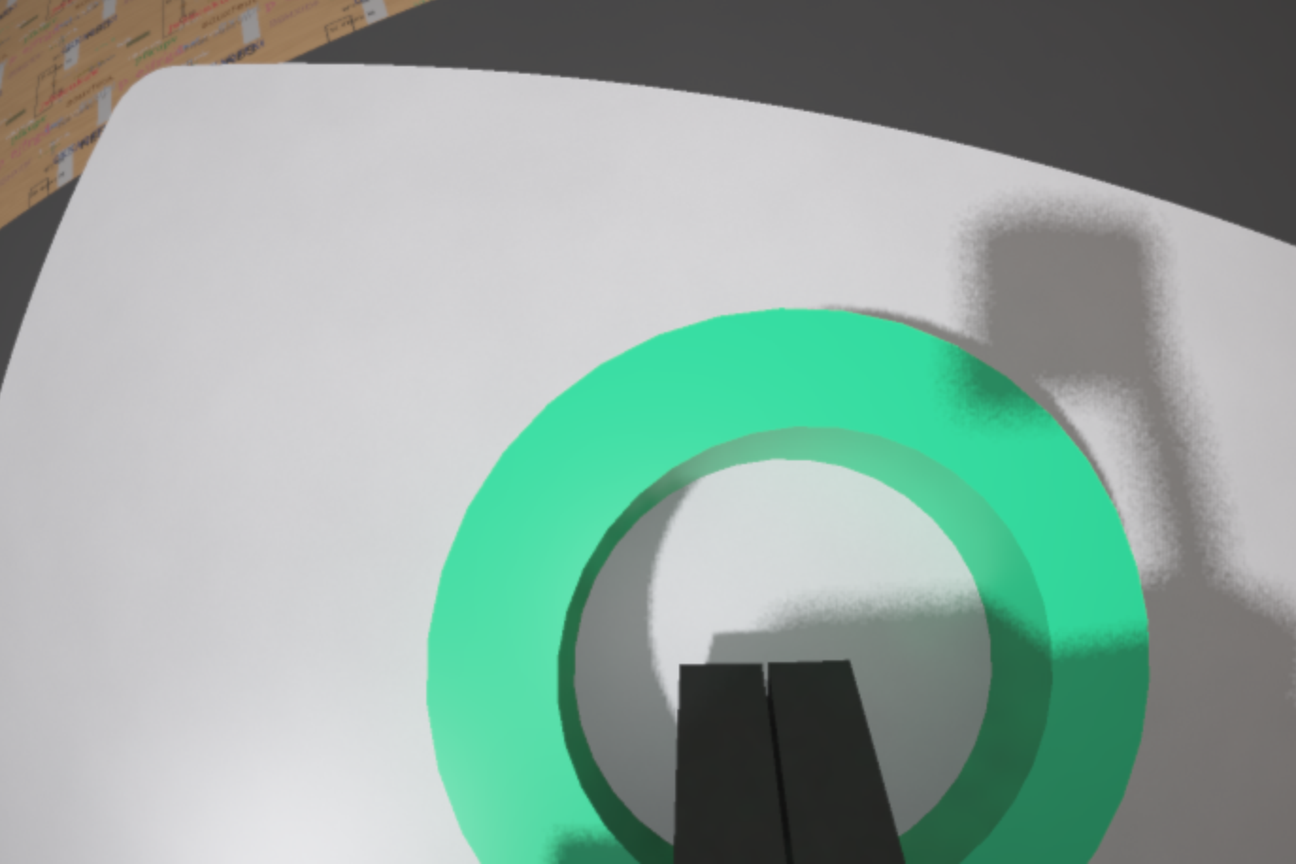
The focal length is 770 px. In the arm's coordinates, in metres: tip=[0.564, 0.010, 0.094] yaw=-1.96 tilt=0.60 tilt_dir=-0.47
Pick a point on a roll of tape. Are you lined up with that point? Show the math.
Roll of tape: at (815, 412)
Going straight down, the gripper lands at: (756, 681)
Gap right in the picture ≈ 0.007 m
Gap up in the picture ≈ 0.042 m
Picture right, in the arm's axes = (cos(yaw), sin(yaw)) = (cos(-1.96), sin(-1.96)) = (-0.379, -0.925)
Picture up, in the arm's axes = (-sin(yaw), cos(yaw)) = (0.925, -0.379)
Move = gap right × picture right + gap up × picture up = 0.007 × (-0.379, -0.925) + 0.042 × (0.925, -0.379) = (0.036, -0.022) m
Target = tip + move = (0.564, 0.010) + (0.036, -0.022) = (0.600, -0.012) m
Length of the move = √(0.036² + (-0.022)²) = 0.042 m
Lined up (within 0.02 m)? 0.042 ≥ 0.02, so no
